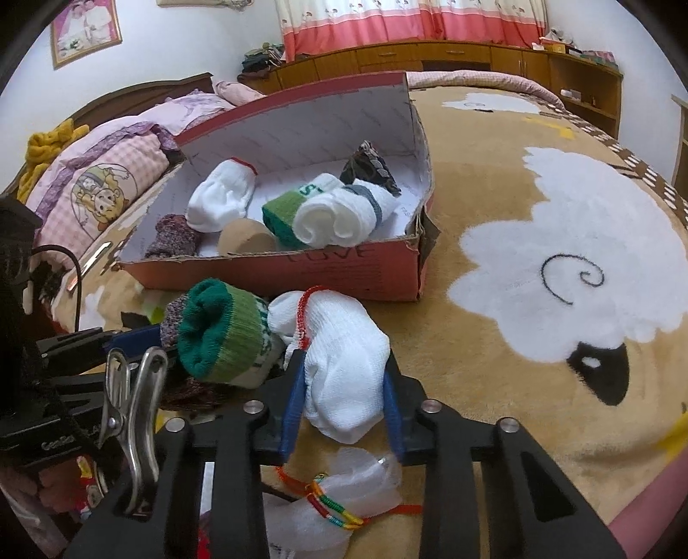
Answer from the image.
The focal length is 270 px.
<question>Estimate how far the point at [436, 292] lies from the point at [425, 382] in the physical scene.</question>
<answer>54 millimeters</answer>
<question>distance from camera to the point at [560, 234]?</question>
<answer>143 millimeters</answer>
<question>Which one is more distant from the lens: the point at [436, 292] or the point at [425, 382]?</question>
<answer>the point at [436, 292]</answer>
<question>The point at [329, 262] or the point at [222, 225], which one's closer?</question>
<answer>the point at [329, 262]</answer>
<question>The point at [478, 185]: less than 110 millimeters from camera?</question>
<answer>no</answer>
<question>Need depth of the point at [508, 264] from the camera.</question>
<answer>143 millimeters</answer>
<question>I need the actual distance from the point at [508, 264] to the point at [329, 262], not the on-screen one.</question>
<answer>112 millimeters</answer>
